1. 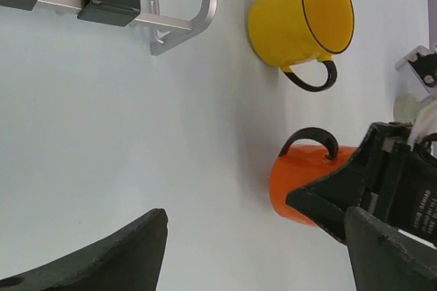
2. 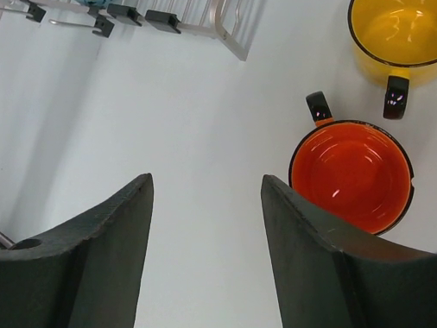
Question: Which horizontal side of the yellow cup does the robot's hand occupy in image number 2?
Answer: left

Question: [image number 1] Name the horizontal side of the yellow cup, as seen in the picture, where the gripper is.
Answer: left

